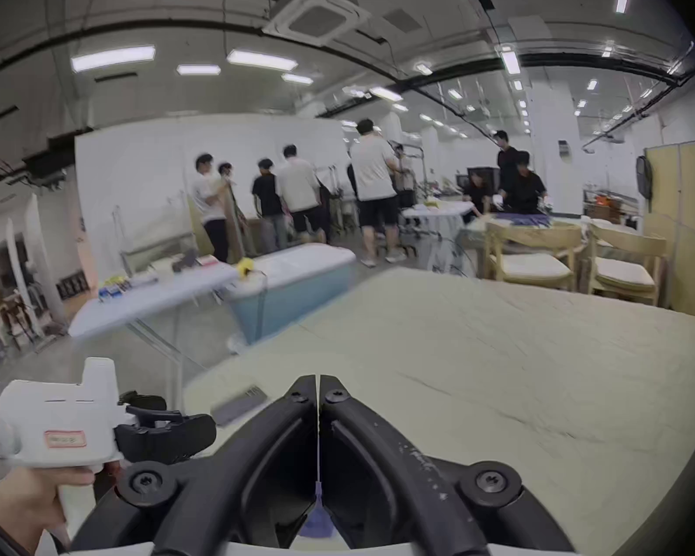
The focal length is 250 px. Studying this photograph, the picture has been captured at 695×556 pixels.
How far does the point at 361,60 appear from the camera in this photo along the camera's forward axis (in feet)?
12.522

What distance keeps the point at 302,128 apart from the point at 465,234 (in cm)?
522.5

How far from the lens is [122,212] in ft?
9.414

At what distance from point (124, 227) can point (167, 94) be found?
2826mm

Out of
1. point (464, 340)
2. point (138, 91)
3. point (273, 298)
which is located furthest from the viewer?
point (138, 91)

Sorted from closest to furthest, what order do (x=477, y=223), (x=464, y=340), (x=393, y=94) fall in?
(x=464, y=340) → (x=477, y=223) → (x=393, y=94)

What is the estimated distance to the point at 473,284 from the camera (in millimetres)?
1008

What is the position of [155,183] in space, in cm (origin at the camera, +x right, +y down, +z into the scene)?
(-331.8, -166.2, 323.2)

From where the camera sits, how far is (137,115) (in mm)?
2825

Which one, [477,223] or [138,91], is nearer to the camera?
[477,223]

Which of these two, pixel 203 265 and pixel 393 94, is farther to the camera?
pixel 393 94

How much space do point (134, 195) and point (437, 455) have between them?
490.8 centimetres

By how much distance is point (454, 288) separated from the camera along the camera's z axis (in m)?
1.008

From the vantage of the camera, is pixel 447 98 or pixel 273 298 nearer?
pixel 273 298

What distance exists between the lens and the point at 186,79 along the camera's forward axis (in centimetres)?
319.8

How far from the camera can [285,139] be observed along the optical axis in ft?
16.700

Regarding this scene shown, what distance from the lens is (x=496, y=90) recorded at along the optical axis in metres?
4.917

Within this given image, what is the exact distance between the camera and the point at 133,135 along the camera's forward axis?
2791mm

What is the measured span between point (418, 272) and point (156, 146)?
15.885 feet

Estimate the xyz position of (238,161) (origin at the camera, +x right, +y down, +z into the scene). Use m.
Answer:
(-2.179, -2.370, 4.331)

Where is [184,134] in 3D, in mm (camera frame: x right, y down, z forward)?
(-3042, -2738, 3473)

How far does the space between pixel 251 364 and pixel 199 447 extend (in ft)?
1.778

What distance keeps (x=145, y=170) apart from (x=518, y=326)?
5.119m
